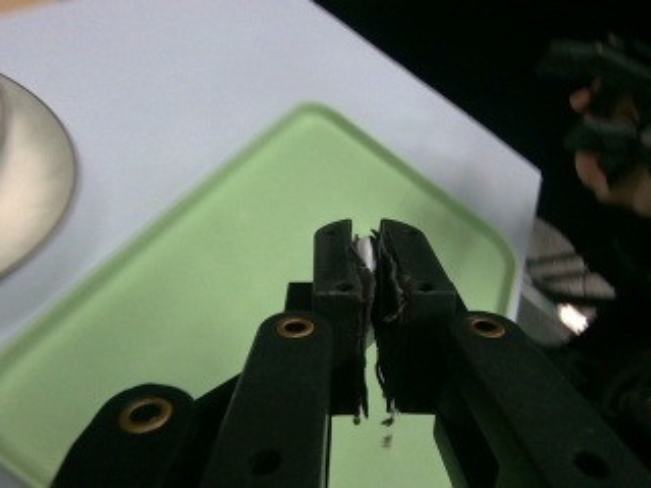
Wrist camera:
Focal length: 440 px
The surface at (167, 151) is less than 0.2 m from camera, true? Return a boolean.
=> false
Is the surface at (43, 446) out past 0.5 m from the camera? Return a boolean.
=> false
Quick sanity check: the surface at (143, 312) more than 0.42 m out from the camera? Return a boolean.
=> false
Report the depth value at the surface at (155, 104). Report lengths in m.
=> about 0.364 m
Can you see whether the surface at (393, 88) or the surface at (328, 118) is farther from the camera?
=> the surface at (393, 88)
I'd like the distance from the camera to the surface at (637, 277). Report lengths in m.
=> about 0.446 m
